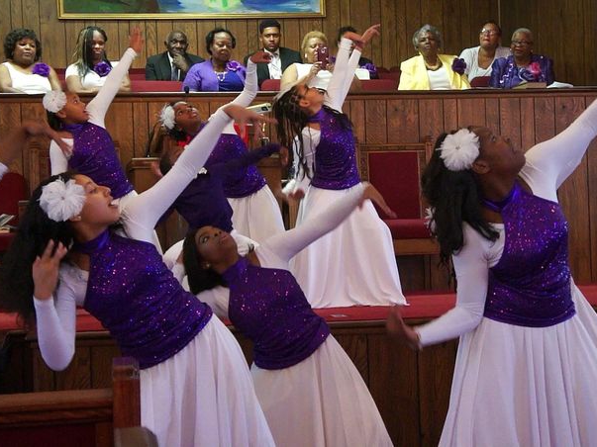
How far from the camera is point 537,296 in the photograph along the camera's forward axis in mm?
3168

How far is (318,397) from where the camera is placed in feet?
12.2

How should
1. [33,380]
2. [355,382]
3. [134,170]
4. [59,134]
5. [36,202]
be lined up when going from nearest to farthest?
[36,202]
[355,382]
[33,380]
[59,134]
[134,170]

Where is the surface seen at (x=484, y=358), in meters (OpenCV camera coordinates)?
(0.60, 0.44, 3.20)

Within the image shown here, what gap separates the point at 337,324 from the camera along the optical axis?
464cm

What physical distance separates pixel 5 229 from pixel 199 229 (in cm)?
351

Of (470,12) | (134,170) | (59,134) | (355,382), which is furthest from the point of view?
(470,12)

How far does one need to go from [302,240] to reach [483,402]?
90 centimetres

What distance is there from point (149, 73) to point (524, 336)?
6.35 meters

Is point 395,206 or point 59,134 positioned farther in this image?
point 395,206

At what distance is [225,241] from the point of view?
3.62 metres

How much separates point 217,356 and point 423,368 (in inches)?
68.5

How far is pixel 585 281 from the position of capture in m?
7.89

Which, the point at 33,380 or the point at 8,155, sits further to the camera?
the point at 33,380

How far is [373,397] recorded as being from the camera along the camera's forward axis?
4682 mm

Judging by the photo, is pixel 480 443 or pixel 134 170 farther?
pixel 134 170

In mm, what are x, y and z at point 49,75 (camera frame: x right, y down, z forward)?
(-2004, -1189, 7953)

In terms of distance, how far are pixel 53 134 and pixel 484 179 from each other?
1.48m

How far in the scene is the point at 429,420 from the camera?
470cm

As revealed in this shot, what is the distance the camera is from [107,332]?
4.52 meters

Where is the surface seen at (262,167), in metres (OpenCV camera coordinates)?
(-0.25, -0.40, 7.05)

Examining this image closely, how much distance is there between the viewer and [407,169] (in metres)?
7.75

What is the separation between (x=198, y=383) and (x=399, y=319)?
67 centimetres
